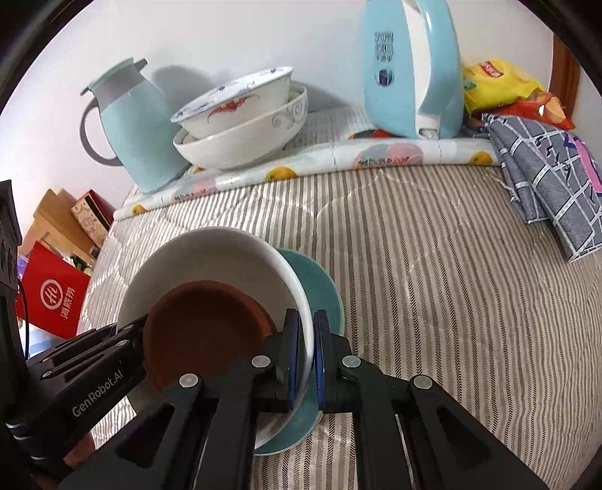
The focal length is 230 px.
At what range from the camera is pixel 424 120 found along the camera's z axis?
0.210 metres

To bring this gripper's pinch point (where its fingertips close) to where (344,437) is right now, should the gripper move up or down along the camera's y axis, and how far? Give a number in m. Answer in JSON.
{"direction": "down", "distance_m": 0.088}

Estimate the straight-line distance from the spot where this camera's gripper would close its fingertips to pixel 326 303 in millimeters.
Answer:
16

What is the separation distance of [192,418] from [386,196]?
0.762 ft

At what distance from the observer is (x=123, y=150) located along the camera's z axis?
25.2 centimetres

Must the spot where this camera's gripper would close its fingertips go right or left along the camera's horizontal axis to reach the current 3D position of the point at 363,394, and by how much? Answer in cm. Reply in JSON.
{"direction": "right", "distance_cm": 1.7}

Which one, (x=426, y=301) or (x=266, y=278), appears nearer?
(x=266, y=278)

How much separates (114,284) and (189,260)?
237 millimetres

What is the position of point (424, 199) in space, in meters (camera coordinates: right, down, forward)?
(0.120, -0.059, 0.208)

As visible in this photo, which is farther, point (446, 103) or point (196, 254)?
point (446, 103)

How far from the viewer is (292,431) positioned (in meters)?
0.104

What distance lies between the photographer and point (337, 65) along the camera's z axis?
28.1 cm

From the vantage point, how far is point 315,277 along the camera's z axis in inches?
5.72

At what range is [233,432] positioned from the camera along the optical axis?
0.151 ft

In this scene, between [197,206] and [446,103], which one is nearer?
[446,103]

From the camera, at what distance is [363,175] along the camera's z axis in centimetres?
23.9

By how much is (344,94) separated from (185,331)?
16.12 inches

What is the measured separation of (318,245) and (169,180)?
0.950 ft

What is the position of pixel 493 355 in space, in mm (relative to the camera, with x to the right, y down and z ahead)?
(144, 76, 123)

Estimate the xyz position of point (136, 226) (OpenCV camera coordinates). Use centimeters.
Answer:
(-27.3, -5.0, 30.0)

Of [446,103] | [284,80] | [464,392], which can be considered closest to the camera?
[464,392]

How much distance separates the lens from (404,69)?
0.174 meters

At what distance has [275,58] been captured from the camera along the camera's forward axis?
27.0 centimetres

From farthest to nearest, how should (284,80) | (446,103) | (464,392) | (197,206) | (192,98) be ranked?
1. (192,98)
2. (197,206)
3. (284,80)
4. (446,103)
5. (464,392)

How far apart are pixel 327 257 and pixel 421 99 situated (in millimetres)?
203

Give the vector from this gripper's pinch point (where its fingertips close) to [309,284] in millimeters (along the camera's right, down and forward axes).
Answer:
(1, -20, 15)
